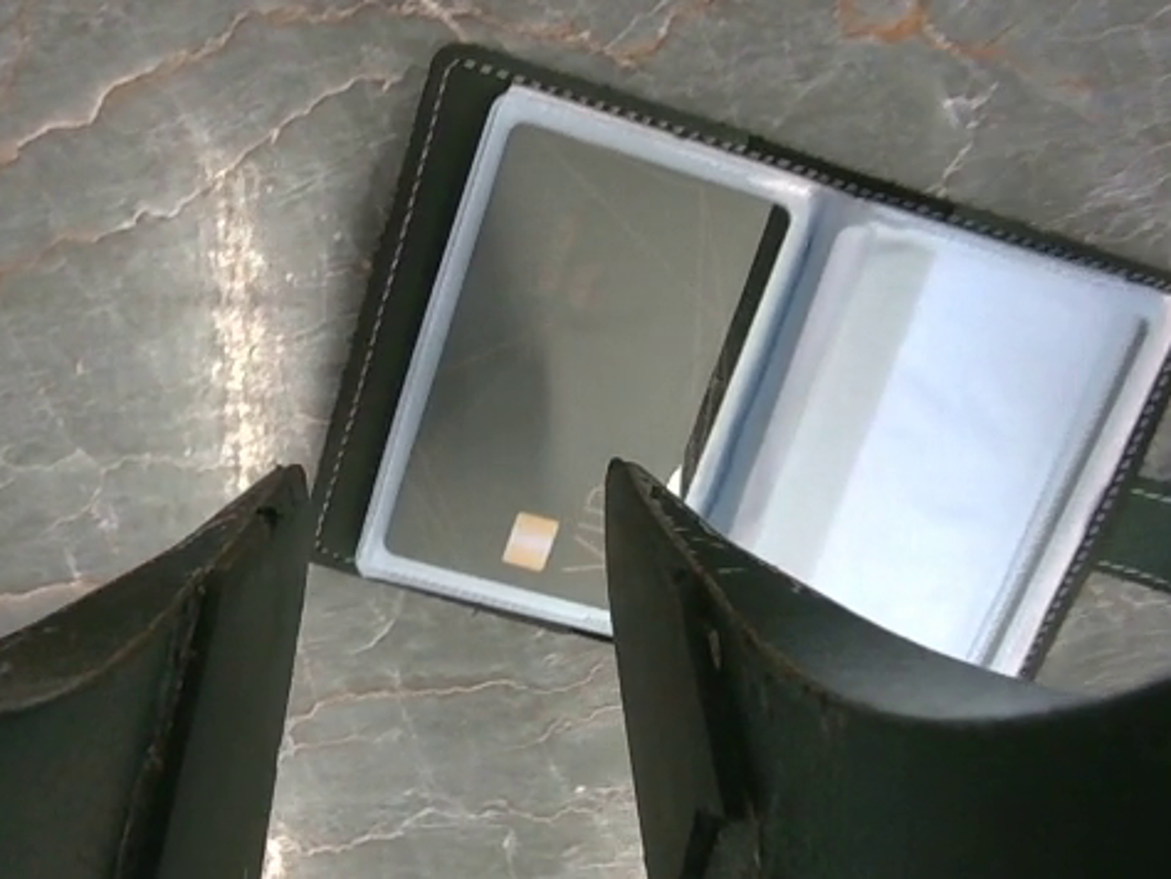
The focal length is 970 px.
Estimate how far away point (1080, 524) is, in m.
0.20
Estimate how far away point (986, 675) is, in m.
0.07
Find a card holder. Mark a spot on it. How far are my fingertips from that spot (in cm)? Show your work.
Where the fingertips would meet: at (453, 496), depth ≈ 14.9 cm
Card holder: at (905, 391), depth ≈ 18.0 cm
Ahead = object depth - fingertip depth = 18.0 - 14.9 = 3.1 cm
Right of the fingertips ≈ 8.4 cm
Down from the fingertips ≈ -1.5 cm
Straight-line distance = √(ahead² + right² + down²) = √(3.1² + 8.4² + (-1.5)²) = 9.1 cm
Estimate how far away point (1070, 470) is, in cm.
18.7
